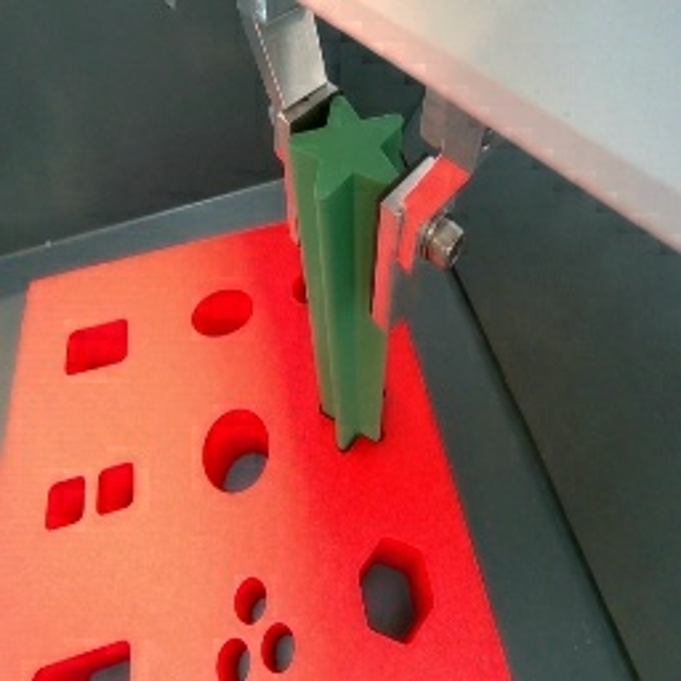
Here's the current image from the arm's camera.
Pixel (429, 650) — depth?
Depth: 7.2 inches.
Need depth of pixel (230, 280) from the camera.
That's 10.5 inches.
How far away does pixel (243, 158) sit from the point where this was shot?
Maybe 14.1 inches.
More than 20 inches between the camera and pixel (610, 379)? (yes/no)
No
